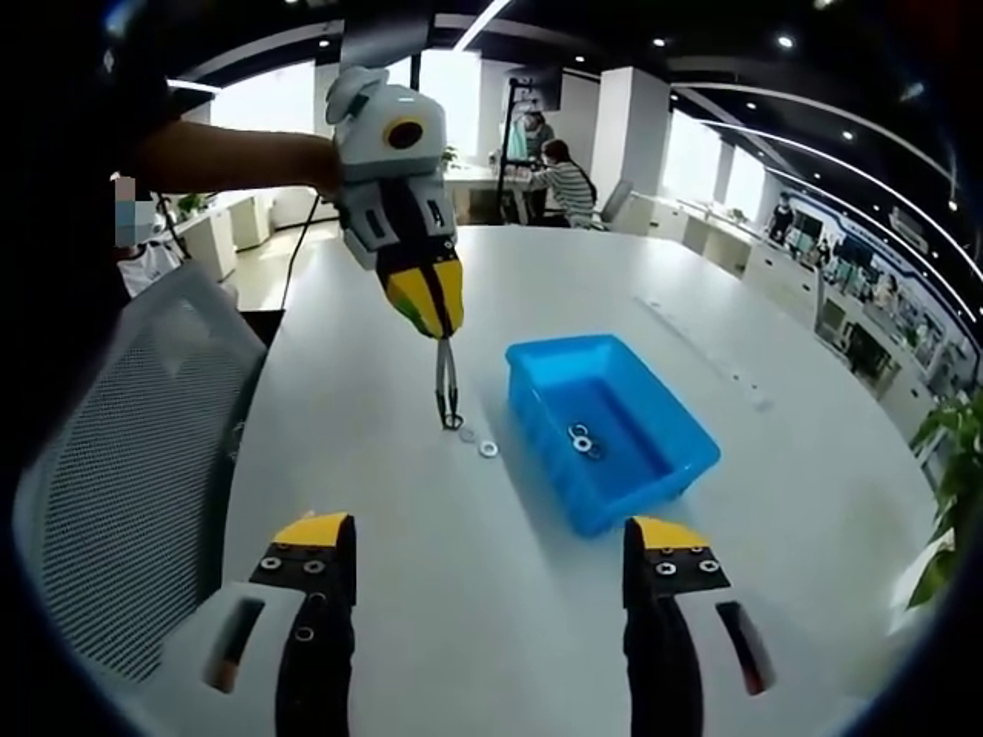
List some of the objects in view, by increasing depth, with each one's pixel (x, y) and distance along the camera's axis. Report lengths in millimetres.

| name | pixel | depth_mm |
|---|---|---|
| blue plastic bin | [653, 449] | 259 |
| gray mesh chair | [619, 195] | 1849 |
| white cabinet | [251, 226] | 2808 |

